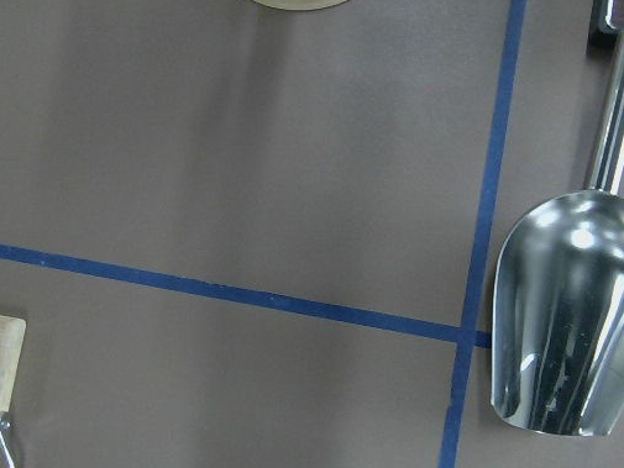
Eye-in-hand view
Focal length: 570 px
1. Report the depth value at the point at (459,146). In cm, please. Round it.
approximately 38 cm
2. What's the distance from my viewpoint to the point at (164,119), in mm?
approximately 400 mm
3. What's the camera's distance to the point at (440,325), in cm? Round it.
approximately 37 cm
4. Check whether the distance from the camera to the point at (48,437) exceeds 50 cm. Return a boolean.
false
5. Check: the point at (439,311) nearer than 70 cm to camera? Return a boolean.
true
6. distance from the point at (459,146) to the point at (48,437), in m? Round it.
approximately 0.33 m
